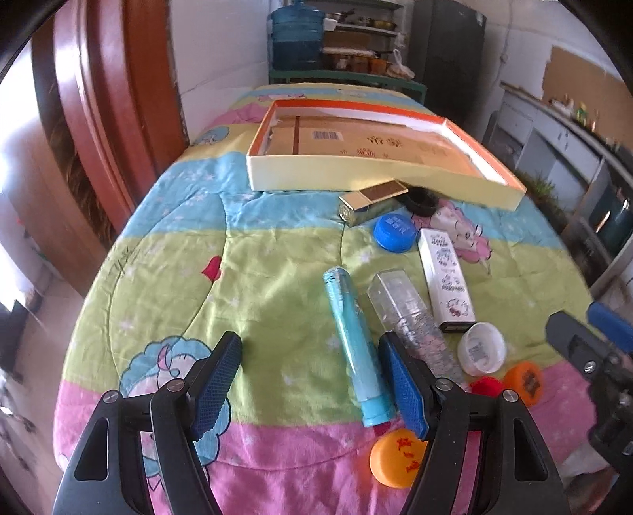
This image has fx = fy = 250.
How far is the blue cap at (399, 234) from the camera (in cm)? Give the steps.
Actual span ≈ 2.9 cm
Opposite edges: (375, 225), (415, 240)
Span in the image = √((415 − 375)² + (240 − 225)²) = 43 px
Depth = focal length × actual span ÷ span in the image = 250 × 2.9 ÷ 43 = 16.9 cm
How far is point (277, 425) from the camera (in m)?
0.09
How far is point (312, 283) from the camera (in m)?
0.14
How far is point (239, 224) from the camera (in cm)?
17.2
